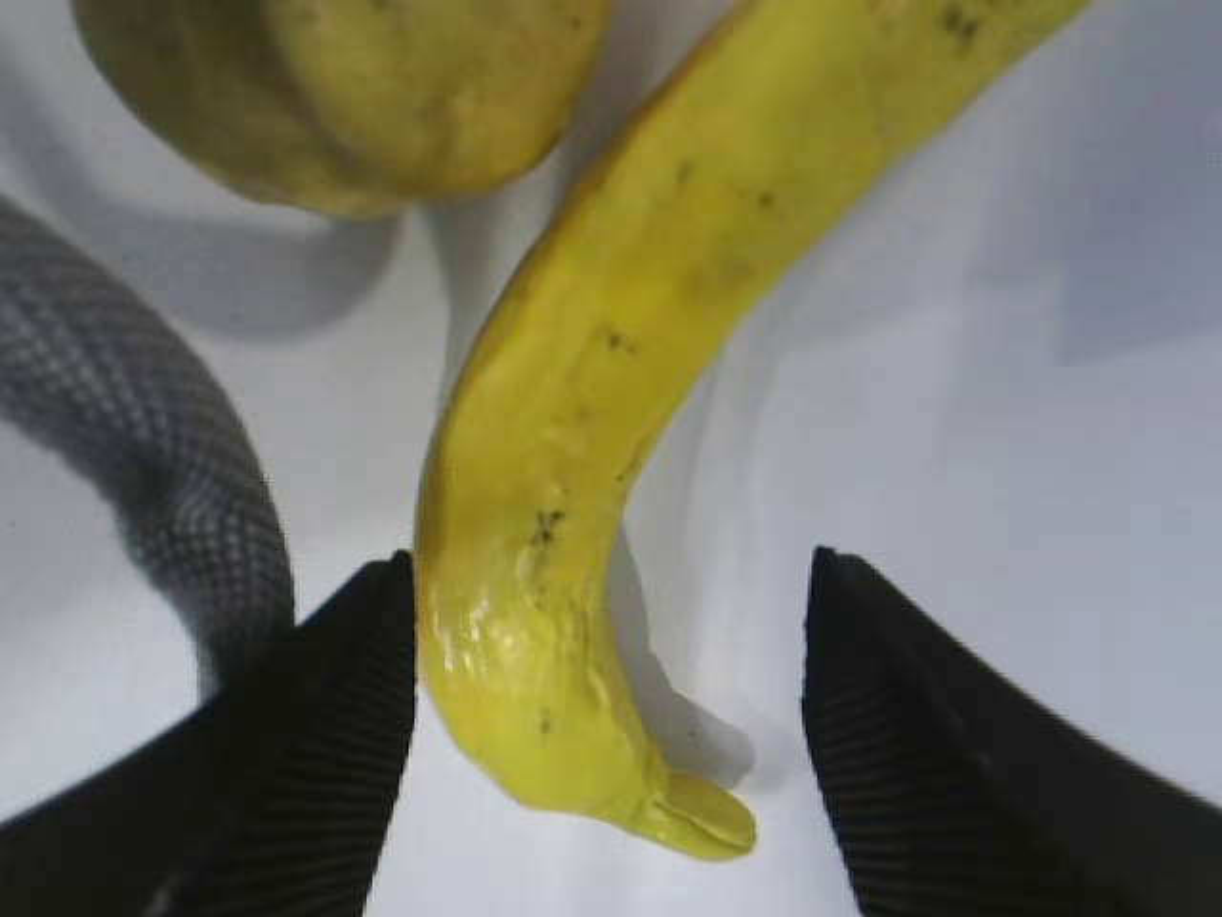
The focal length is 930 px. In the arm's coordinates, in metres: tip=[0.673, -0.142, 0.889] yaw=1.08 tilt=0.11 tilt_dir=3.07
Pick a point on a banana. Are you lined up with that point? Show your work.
Banana: pixel (575, 518)
Going straight down, the gripper lands at: (612, 514)
Gap right in the picture ≈ -0.007 m
Gap up in the picture ≈ 0.000 m
Picture right, in the arm's axes = (cos(yaw), sin(yaw)) = (cos(1.08), sin(1.08)) = (0.471, 0.882)
Picture up, in the arm's axes = (-sin(yaw), cos(yaw)) = (-0.882, 0.471)
Move = gap right × picture right + gap up × picture up = -0.007 × (0.471, 0.882) + 0.000 × (-0.882, 0.471) = (-0.003, -0.006) m
New position = tip + move = (0.673, -0.142) + (-0.003, -0.006) = (0.670, -0.148) m
Length of the move = √((-0.003)² + (-0.006)²) = 0.007 m
Lined up (within 0.02 m)? 0.007 < 0.02, so yes
